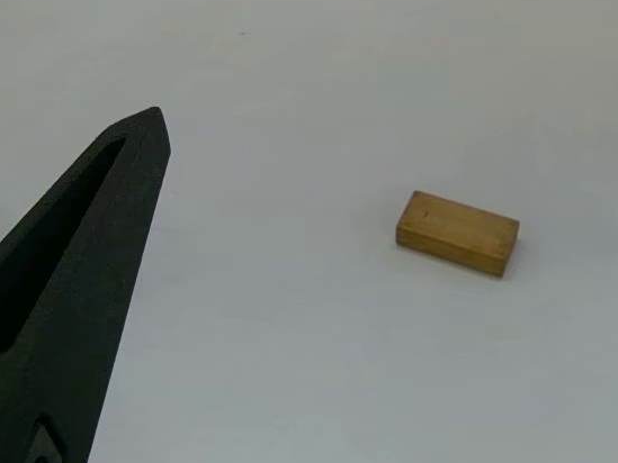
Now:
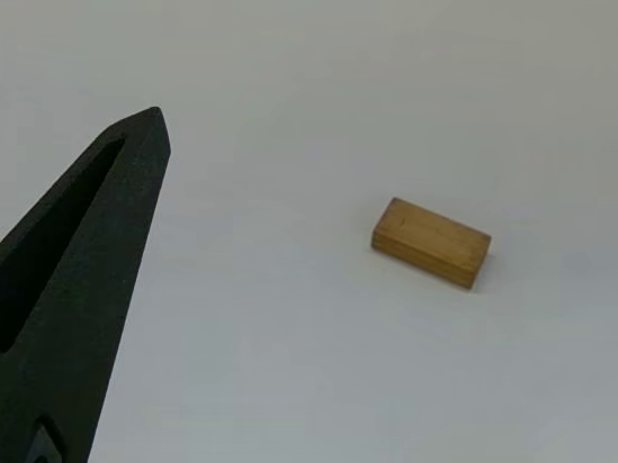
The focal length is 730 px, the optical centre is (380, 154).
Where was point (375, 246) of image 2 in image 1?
[400, 242]
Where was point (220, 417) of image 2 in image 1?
[250, 425]
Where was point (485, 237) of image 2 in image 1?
[513, 223]
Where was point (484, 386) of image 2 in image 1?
[522, 375]
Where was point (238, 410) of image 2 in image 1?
[268, 417]
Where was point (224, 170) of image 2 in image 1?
[241, 177]
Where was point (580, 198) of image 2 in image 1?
[608, 176]
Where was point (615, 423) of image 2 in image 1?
out of view
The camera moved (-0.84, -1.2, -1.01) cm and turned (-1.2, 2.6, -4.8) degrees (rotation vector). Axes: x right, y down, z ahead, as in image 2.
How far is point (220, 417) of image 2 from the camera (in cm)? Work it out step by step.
Match in image 1: (250, 425)
Lens distortion: small
With the camera's turn undone = (250, 425) rotated by (1.2, -2.6, 4.8) degrees = (195, 397)
Disparity in x = 195 - 220 = -25 px
Pixels from centre = 195 - 380 = -185 px
Depth = (focal length × move right - pixels from centre × move ahead) / disparity = (730 × (-0.84) - (-185) × (-1.01)) / (-25) = (-613.2 - 186.85) / (-25) = -800.05 / (-25) = 32.0 cm
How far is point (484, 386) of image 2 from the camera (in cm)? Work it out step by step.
Match in image 1: (522, 375)
Lens distortion: small
With the camera's turn undone = (522, 375) rotated by (1.2, -2.6, 4.8) degrees = (469, 366)
Disparity in y = 366 - 386 = -20 px
Pixels from centre = 366 - 154 = 212 px
Depth = (focal length × move down - pixels from centre × move ahead) / disparity = (730 × (-1.2) - 212 × (-1.01)) / (-20) = (-876 - (-214.12)) / (-20) = -661.88 / (-20) = 33.1 cm
